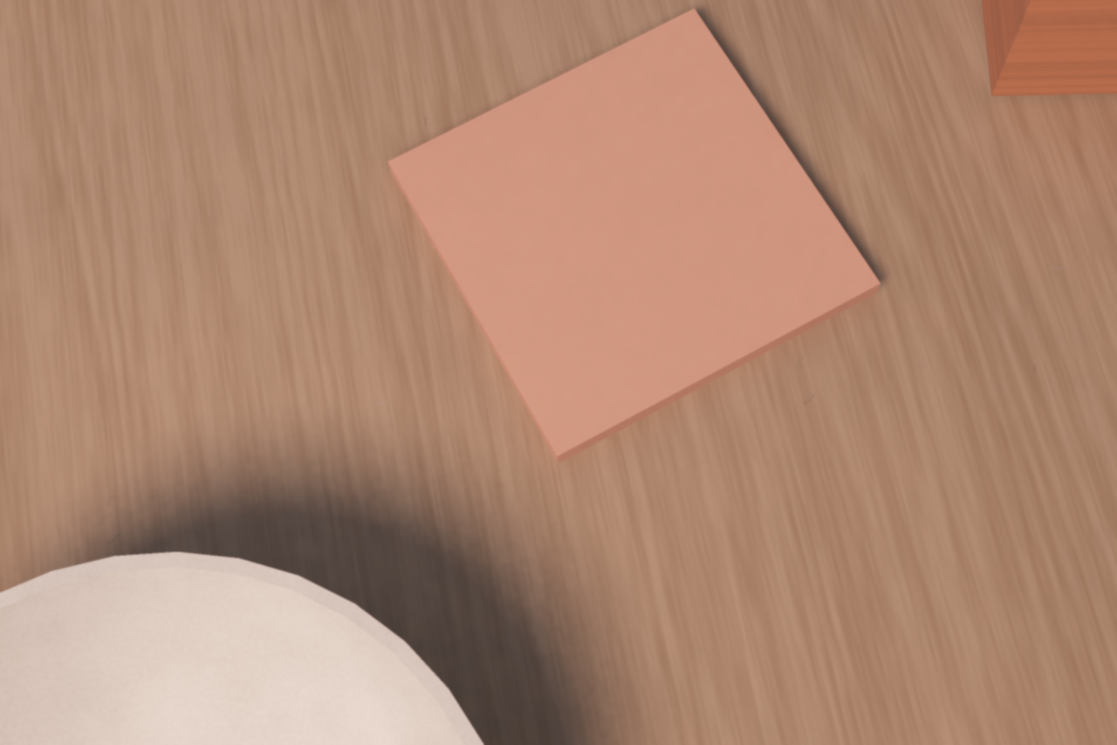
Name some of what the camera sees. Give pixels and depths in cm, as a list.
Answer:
- tile (630, 233): 38.2 cm

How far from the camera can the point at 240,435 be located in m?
0.38

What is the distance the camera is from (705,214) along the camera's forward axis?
383 millimetres

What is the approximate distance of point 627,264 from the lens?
0.38 metres

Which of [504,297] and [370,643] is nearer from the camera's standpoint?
[370,643]

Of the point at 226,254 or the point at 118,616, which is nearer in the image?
the point at 118,616

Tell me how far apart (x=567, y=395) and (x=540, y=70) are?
3.43 inches

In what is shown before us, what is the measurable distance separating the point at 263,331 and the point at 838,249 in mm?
134

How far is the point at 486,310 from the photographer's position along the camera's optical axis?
1.236ft

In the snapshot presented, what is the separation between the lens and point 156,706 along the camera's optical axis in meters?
0.34

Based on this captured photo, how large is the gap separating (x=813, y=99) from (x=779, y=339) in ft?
0.21

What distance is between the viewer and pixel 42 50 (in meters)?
0.41

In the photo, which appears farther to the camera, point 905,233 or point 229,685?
point 905,233

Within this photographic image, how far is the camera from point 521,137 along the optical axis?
1.285 feet

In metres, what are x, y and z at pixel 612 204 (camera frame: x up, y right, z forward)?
(0.039, 0.013, 0.385)

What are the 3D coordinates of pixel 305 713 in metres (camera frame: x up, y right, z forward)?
(-0.070, -0.052, 0.338)

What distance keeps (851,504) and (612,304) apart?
7.0 centimetres

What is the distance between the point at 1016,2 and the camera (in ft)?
1.21
